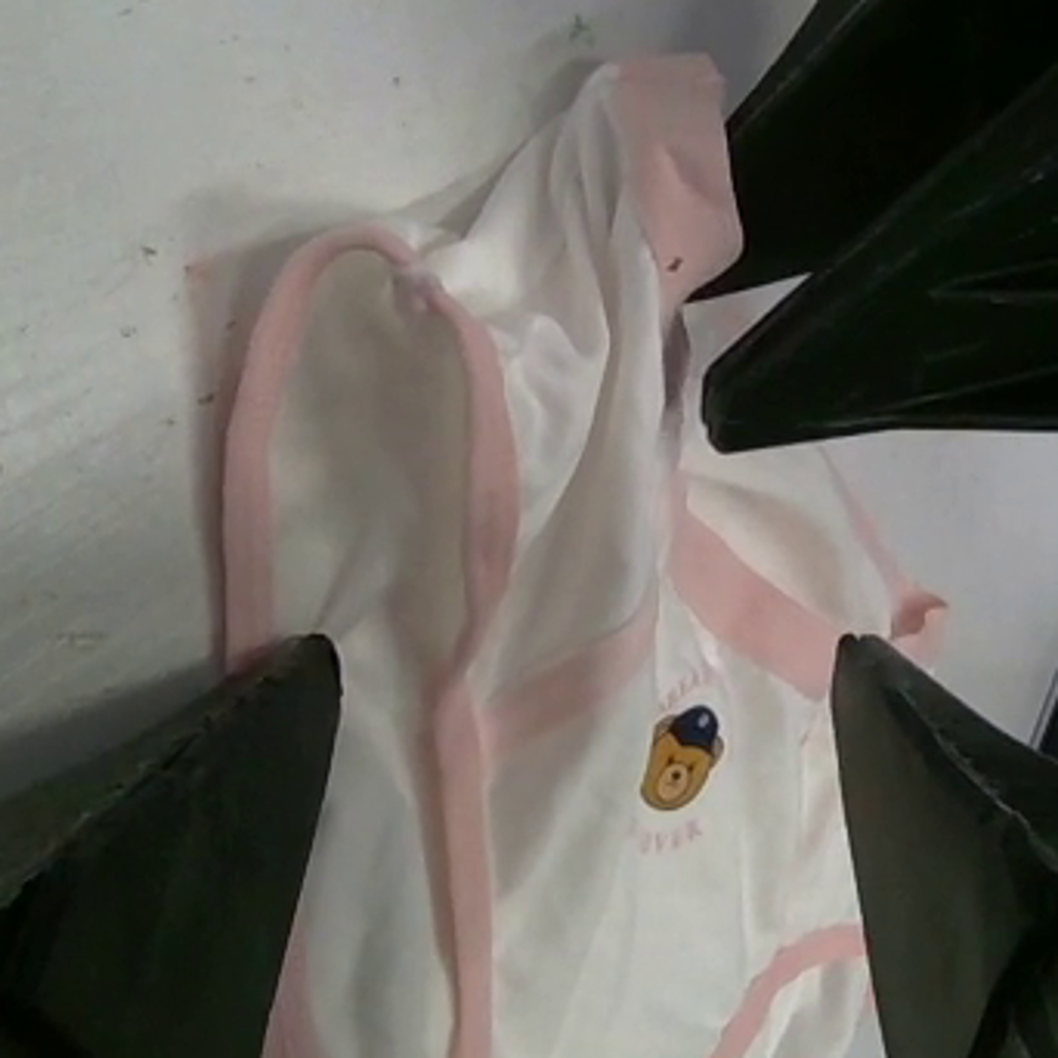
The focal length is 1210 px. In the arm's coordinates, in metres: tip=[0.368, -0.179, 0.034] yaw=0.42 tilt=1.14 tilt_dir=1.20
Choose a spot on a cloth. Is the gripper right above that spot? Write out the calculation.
Cloth: at (576, 960)
Spot straight below the gripper: (397, 607)
Offset right in the image ≈ 0.041 m
Offset up in the image ≈ -0.074 m
Image right, in the arm's axes = (cos(yaw), sin(yaw)) = (cos(0.42), sin(0.42)) = (0.913, 0.408)
Image up, in the arm's axes = (-sin(yaw), cos(yaw)) = (-0.408, 0.913)
Move = offset right × image right + offset up × image up = 0.041 × (0.913, 0.408) + (-0.074) × (-0.408, 0.913) = (0.068, -0.051) m
New position = tip + move = (0.368, -0.179) + (0.068, -0.051) = (0.436, -0.230) m
Length of the move = √(0.068² + (-0.051)²) = 0.085 m
Lined up (within 0.02 m)? 0.085 ≥ 0.02, so no
